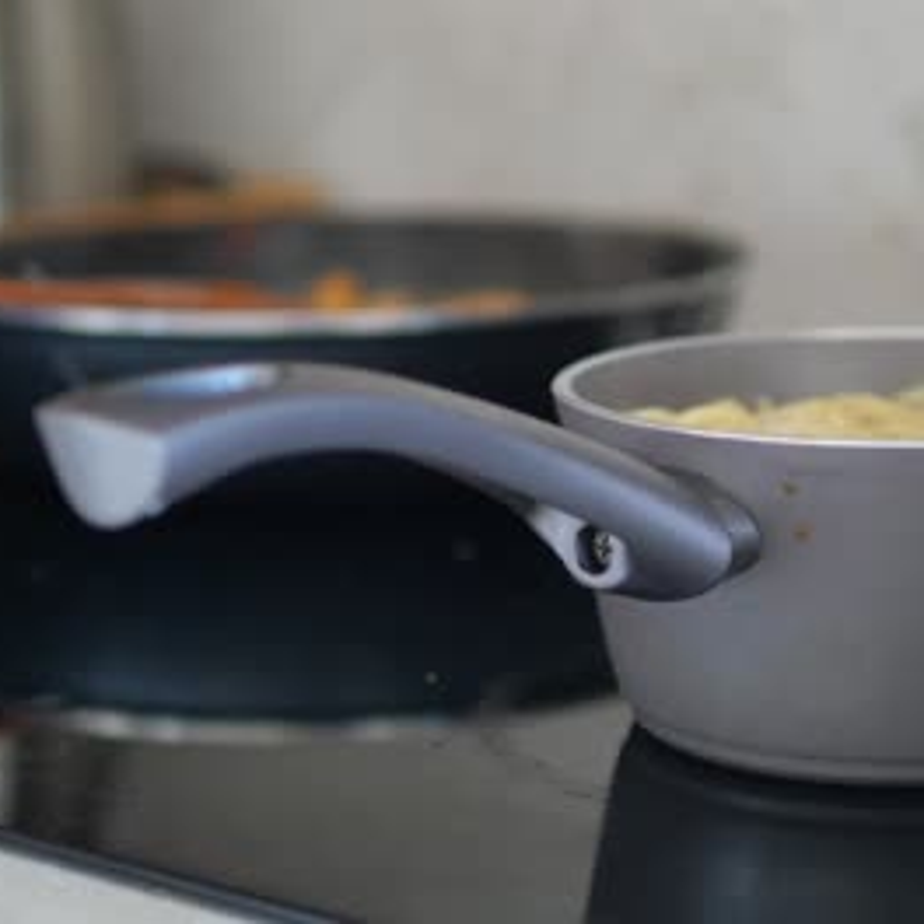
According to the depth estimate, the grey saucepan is 851 millimeters from the camera.
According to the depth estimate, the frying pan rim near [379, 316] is 1122 millimeters from the camera.
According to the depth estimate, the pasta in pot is 943 millimeters from the camera.
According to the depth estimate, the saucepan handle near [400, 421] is 807 millimeters from the camera.
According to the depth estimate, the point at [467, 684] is 970 millimeters from the camera.
